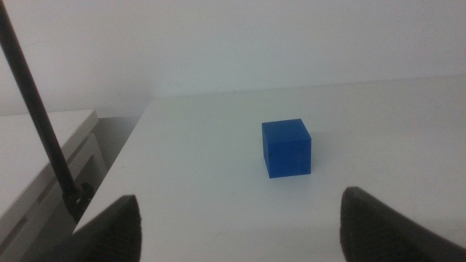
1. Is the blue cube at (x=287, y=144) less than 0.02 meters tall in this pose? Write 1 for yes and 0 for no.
0
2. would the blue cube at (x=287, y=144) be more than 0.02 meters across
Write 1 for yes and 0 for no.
1
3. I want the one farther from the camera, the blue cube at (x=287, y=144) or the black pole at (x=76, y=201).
The black pole.
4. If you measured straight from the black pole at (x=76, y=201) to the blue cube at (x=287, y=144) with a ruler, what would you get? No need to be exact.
0.34 meters.
